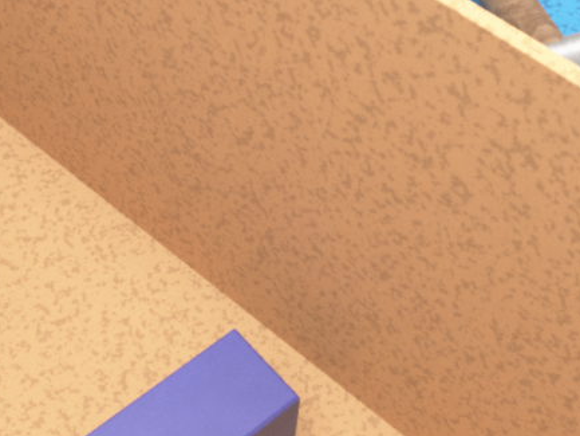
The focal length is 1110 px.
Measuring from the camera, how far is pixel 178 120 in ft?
1.324

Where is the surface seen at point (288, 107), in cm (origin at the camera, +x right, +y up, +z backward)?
(0.0, 3.5, -34.9)

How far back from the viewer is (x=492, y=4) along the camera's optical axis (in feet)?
1.853

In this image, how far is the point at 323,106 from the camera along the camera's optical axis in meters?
0.335

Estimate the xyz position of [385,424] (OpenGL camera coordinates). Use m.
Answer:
(0.038, -0.082, -0.443)

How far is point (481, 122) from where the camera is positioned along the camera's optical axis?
0.952ft

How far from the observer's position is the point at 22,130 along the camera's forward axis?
51.4cm

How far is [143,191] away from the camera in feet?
1.521

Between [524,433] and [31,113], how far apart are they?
256 mm

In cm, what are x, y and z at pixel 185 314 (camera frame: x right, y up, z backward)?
(-4.4, -4.0, -46.7)

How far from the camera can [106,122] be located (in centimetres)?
44.7

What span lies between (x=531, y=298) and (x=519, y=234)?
25 millimetres

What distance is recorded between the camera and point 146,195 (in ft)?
1.523

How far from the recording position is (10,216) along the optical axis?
491 mm
